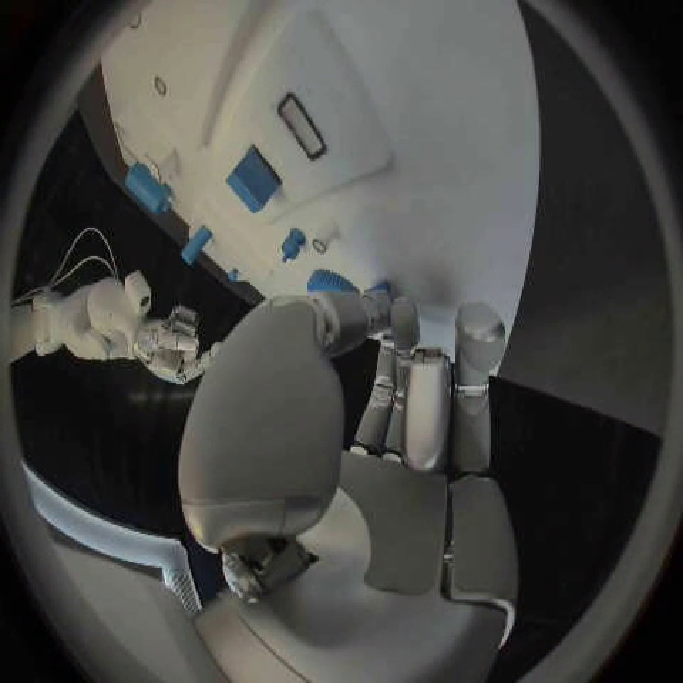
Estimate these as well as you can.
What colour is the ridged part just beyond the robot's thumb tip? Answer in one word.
Blue
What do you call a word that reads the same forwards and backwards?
A palindrome
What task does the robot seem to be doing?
Handling parts on a board
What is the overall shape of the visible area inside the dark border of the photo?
Roughly round
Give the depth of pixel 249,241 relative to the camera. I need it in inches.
6.5
